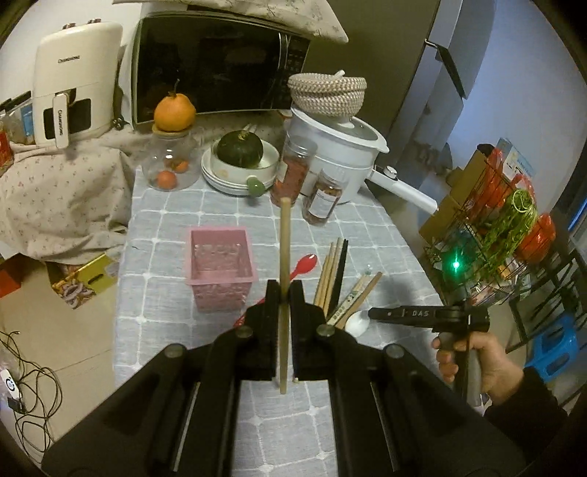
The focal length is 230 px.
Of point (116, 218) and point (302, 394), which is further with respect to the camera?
point (116, 218)

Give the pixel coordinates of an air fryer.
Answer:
[73,81]

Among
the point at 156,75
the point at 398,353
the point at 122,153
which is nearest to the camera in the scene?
the point at 398,353

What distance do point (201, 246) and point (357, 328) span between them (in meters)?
0.26

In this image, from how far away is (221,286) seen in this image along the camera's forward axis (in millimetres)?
233

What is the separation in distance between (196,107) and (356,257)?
478mm

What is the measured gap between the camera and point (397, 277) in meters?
0.41

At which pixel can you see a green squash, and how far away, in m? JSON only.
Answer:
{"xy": [240, 158], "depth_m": 0.422}

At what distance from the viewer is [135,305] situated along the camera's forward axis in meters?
0.25

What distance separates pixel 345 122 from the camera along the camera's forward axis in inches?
17.40

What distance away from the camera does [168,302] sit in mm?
273

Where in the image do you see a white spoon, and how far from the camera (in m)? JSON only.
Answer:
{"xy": [356, 323], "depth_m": 0.321}

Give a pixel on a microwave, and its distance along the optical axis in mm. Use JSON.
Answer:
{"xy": [220, 66], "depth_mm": 387}

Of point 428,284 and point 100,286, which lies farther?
point 100,286

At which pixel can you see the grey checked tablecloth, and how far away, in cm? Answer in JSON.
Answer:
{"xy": [176, 213], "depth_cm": 38.4}

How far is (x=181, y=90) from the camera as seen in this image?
0.38 meters

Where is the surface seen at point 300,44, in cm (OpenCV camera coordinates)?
(4.5, -49.5, 44.6)

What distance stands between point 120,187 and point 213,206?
24.7cm

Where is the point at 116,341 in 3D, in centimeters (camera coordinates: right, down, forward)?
(-21.8, 14.5, 20.7)

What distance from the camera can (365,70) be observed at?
1.791 ft

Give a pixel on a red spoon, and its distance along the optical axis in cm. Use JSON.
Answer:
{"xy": [303, 266], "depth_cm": 37.3}

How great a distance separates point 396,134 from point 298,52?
14.29 inches

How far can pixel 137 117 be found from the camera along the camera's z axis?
1.146 ft
